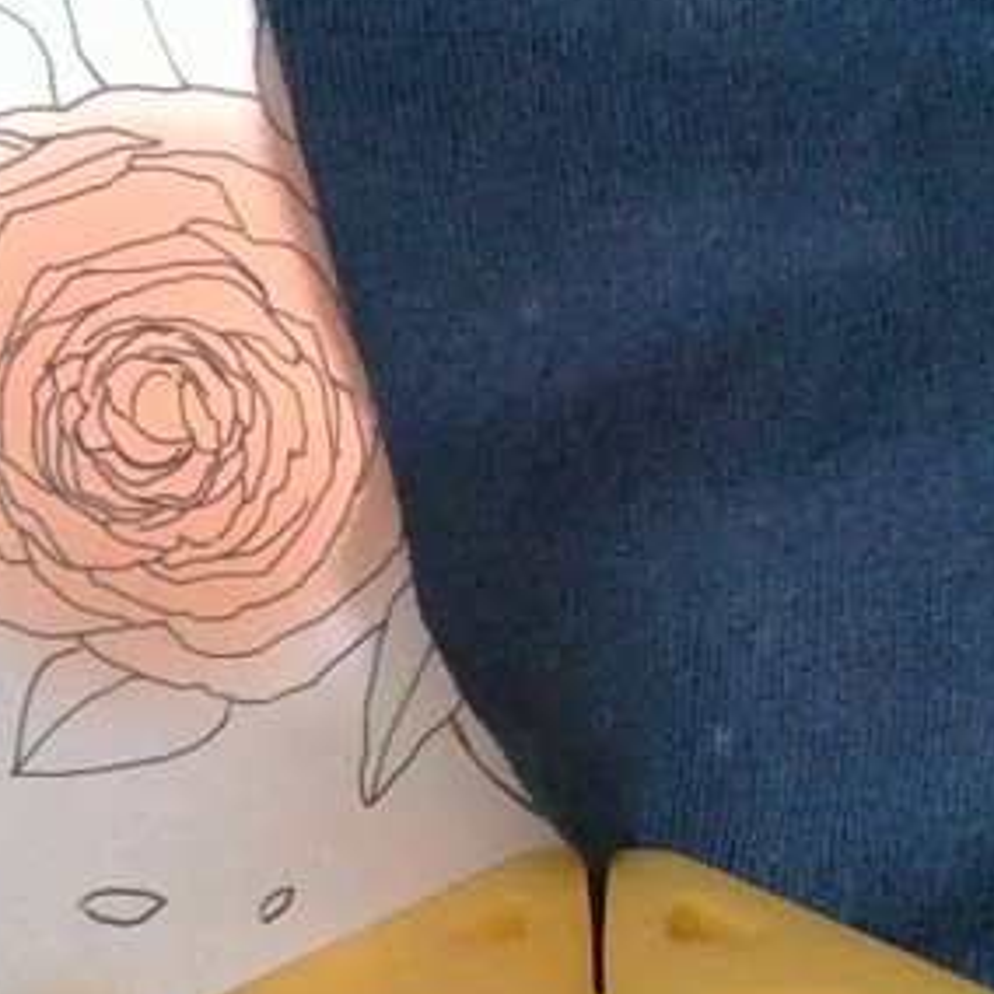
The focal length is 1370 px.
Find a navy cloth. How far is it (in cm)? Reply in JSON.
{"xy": [992, 103], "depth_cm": 9.4}
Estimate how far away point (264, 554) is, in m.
0.10
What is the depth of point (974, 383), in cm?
9.4
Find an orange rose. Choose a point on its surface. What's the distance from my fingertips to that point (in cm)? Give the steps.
Where the fingertips would meet: at (598, 921), depth ≈ 9.4 cm
Orange rose: at (145, 470), depth ≈ 9.4 cm
Forward = object depth - fingertip depth = 9.4 - 9.4 = 0.0 cm
Right of the fingertips ≈ -3.1 cm
Down from the fingertips ≈ -3.1 cm
Total distance = √(forward² + right² + down²) = √(0.0² + (-3.1)² + (-3.1)²) = 4.4 cm
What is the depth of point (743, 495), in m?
0.09
